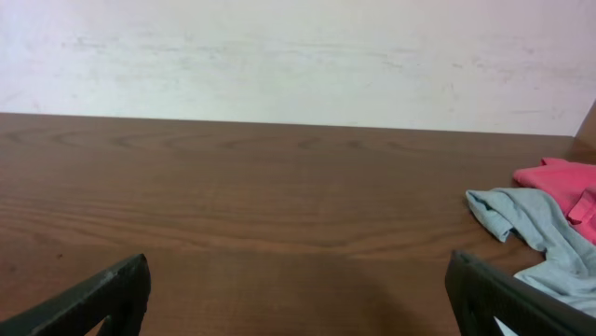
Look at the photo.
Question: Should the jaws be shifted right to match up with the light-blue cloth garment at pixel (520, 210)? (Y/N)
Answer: Y

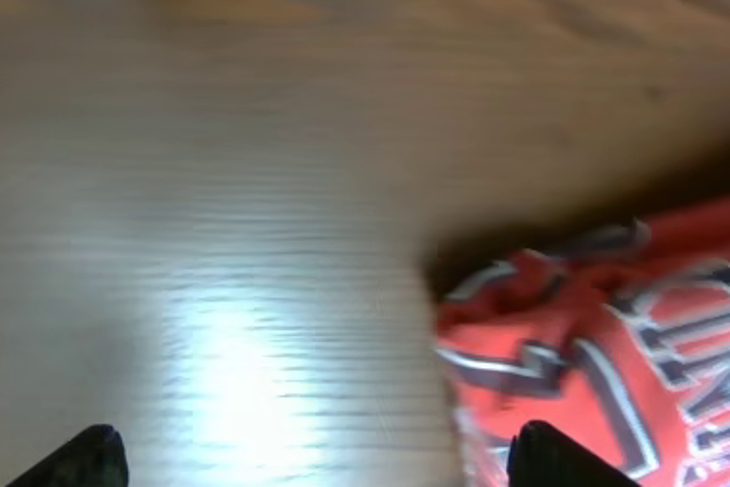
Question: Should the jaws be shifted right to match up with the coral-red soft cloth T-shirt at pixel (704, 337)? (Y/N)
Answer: Y

